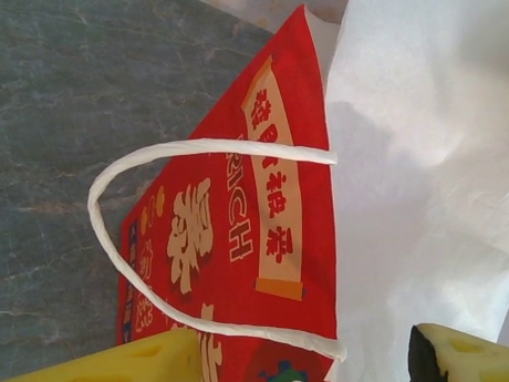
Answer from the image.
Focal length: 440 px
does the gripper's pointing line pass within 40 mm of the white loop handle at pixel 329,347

Yes

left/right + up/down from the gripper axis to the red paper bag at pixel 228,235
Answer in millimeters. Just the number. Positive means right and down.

(-34, 34)

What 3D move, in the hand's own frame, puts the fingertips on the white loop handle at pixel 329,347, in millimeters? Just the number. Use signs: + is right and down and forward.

(7, 24, 24)

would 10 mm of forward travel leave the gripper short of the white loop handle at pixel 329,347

Yes

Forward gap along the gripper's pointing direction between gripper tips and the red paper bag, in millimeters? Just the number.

98

